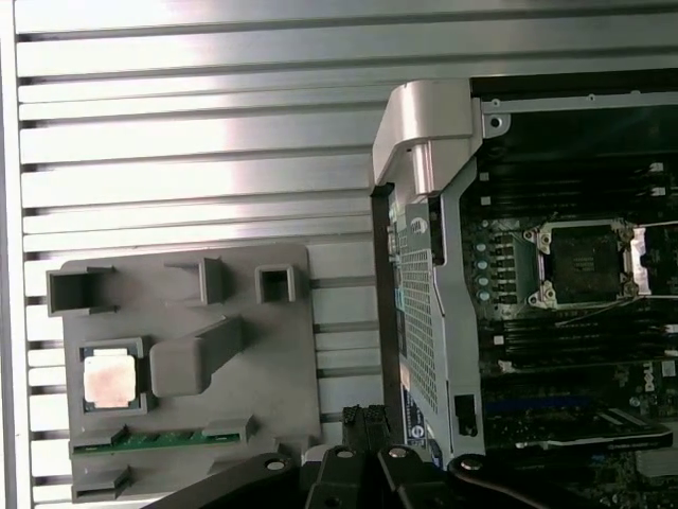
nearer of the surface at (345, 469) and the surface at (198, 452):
The surface at (345, 469)
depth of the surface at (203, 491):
9.3 cm
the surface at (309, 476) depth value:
10.8 cm
